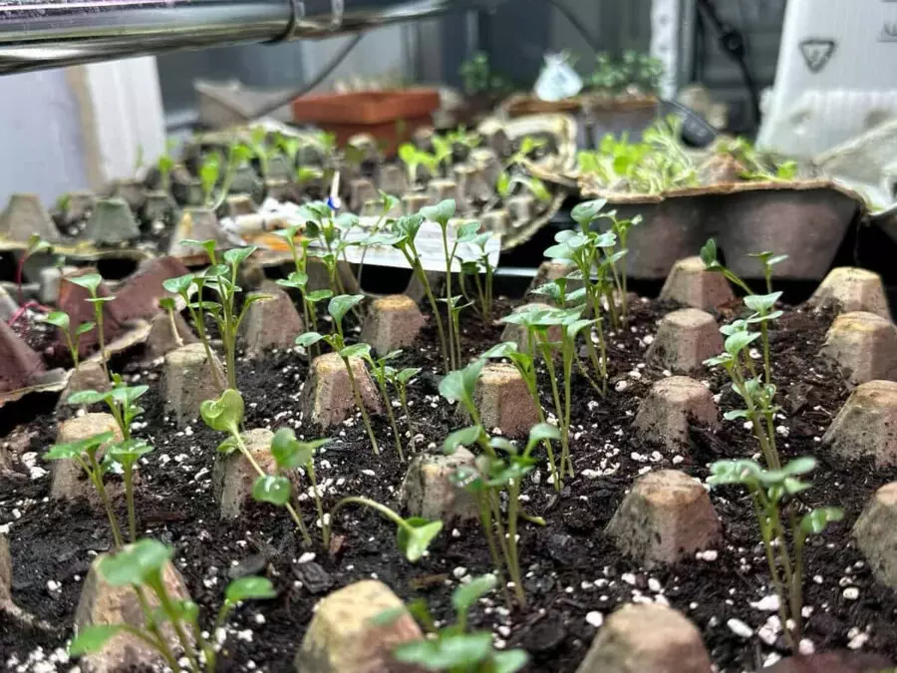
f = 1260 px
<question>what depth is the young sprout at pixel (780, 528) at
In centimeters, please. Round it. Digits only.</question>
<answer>36</answer>
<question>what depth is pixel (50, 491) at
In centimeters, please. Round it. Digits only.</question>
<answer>44</answer>
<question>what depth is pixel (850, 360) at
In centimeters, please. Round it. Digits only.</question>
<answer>48</answer>
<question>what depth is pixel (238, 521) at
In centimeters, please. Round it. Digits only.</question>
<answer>41</answer>
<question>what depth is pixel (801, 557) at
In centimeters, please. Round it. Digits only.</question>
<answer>38</answer>
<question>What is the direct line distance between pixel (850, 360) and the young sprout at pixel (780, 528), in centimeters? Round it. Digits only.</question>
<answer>14</answer>
